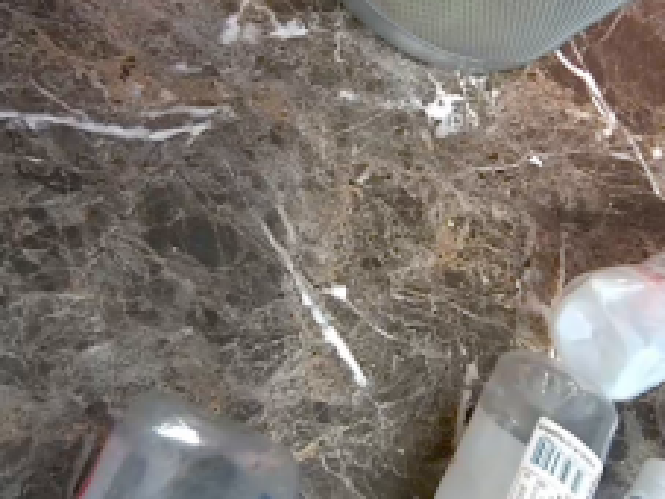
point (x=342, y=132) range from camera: 28.8 cm
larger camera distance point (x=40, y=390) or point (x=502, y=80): point (x=502, y=80)
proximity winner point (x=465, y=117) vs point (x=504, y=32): point (x=504, y=32)
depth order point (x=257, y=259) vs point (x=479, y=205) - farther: point (x=479, y=205)
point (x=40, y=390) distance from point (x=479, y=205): 21.7 cm
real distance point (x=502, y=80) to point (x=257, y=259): 17.6 cm
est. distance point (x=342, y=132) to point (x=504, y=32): 9.2 cm
